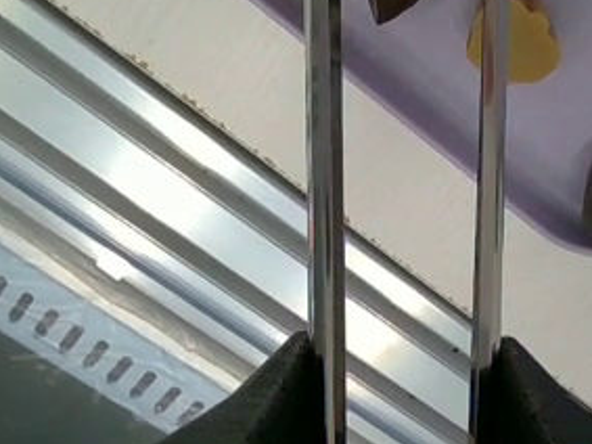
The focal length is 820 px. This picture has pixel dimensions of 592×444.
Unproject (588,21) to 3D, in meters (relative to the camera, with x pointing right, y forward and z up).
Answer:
(0.084, 0.228, 0.058)

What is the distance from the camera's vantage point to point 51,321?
0.331 metres

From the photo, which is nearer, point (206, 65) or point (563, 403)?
point (563, 403)

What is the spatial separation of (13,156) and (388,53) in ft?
0.447

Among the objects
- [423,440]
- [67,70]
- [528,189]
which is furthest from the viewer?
[423,440]

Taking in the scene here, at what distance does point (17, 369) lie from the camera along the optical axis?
0.347 meters

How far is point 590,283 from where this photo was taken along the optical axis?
0.273 meters

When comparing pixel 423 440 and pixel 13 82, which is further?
pixel 423 440

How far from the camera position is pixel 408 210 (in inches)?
10.83

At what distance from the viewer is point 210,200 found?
0.290 m

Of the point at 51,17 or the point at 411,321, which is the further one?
the point at 411,321

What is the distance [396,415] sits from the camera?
323 mm

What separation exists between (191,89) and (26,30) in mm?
54

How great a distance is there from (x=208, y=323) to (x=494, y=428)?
0.645 feet

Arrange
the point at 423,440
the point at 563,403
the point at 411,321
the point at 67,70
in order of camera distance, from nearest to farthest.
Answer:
1. the point at 563,403
2. the point at 67,70
3. the point at 411,321
4. the point at 423,440

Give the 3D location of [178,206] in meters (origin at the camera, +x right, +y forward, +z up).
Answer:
(-0.040, 0.294, 0.005)

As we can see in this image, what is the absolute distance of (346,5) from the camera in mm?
240

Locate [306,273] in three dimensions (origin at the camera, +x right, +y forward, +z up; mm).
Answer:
(4, 295, -18)

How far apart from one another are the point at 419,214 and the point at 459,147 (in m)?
0.033

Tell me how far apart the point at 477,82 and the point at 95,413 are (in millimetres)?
213

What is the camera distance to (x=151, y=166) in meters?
0.288

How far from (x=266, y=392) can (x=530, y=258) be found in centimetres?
18.0

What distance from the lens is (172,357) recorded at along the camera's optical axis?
0.329 meters
